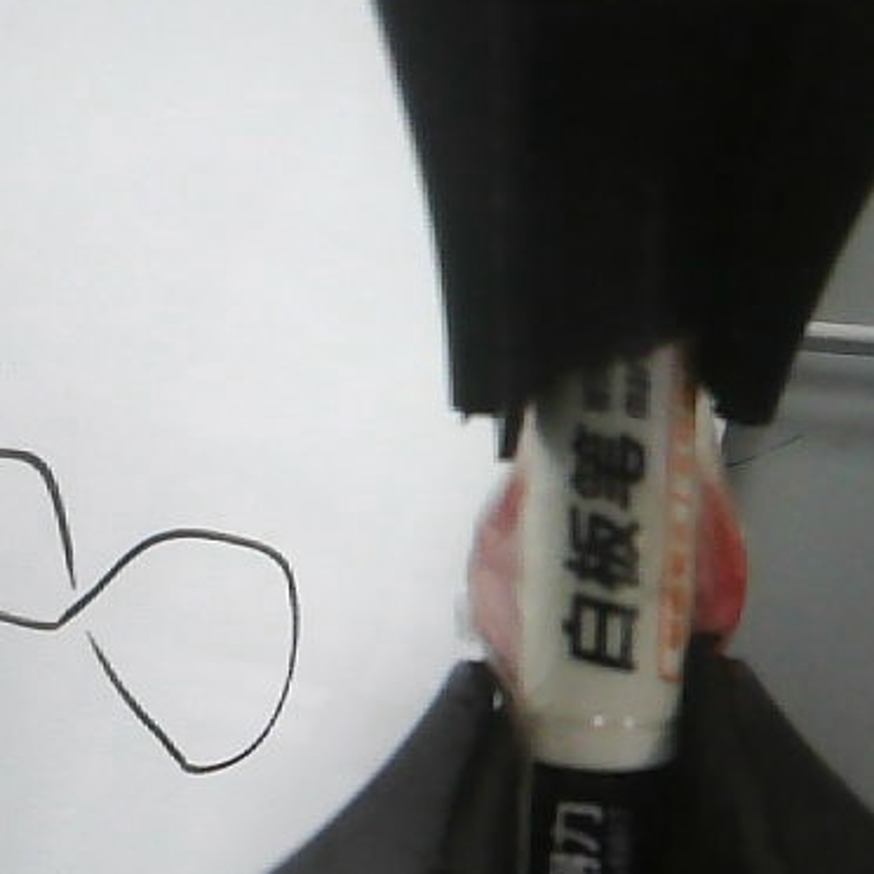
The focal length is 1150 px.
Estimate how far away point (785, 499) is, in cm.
124.4
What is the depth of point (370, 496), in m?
0.39
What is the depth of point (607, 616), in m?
0.10
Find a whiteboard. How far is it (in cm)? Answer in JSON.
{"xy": [144, 290], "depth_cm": 35.2}
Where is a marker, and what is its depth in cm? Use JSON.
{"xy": [609, 438], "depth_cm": 10.4}
